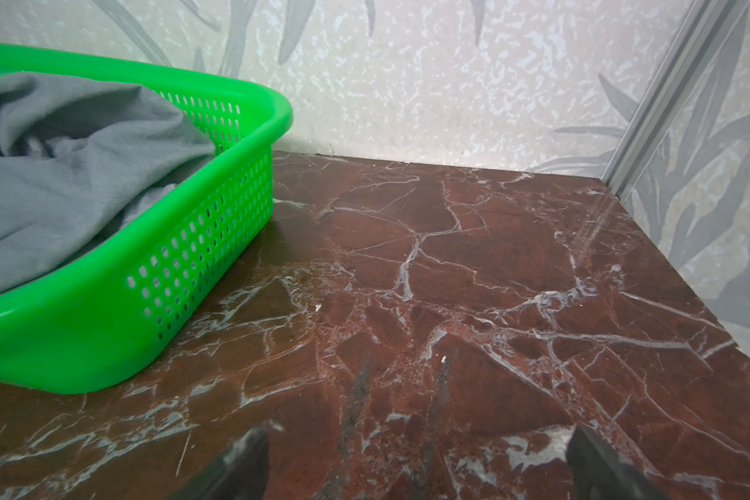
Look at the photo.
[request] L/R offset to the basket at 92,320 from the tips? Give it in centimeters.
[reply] Something like 15.6cm to the left.
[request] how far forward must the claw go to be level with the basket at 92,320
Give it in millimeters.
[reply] Still 61mm.
